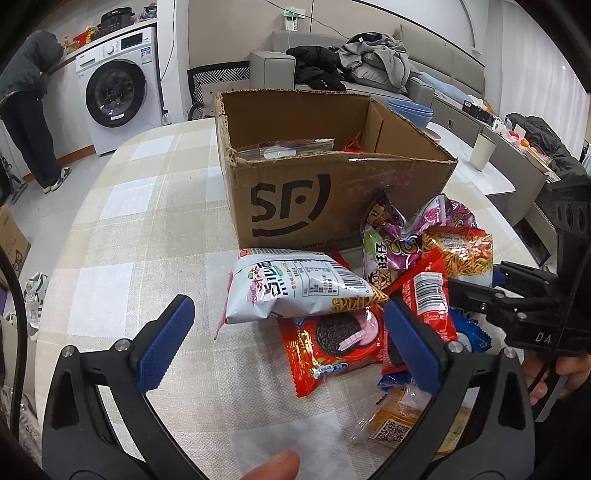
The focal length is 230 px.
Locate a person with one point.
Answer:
(30, 111)

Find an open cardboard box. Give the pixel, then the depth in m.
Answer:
[332, 166], 0.165 m

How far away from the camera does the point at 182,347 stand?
0.189 meters

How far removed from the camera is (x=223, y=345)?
0.652 feet

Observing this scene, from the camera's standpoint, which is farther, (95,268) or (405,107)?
(405,107)

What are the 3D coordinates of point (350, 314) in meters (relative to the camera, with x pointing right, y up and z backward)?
(0.051, -0.065, -0.178)

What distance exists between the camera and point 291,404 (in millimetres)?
165

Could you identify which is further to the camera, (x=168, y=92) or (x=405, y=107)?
(x=168, y=92)

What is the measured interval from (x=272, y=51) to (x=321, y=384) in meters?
2.286

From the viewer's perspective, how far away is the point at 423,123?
750mm

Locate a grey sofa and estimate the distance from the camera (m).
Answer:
[271, 71], 1.300 m

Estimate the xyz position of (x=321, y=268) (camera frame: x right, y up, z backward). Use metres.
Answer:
(0.025, -0.025, -0.174)

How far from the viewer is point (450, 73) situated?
6.606 feet

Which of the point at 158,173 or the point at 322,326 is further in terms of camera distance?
the point at 158,173

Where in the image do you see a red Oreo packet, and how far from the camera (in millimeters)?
[332, 343], 165 millimeters

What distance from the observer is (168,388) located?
0.515 ft

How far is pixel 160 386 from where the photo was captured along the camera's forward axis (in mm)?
156

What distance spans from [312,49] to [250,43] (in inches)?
22.91

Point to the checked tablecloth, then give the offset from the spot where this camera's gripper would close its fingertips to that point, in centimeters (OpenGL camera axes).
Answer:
(148, 222), offset (-20.3, 5.5, -16.0)

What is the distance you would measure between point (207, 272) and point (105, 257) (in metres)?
0.160

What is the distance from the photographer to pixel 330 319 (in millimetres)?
176

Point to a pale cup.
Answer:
(484, 151)

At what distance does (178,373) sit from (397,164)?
275mm
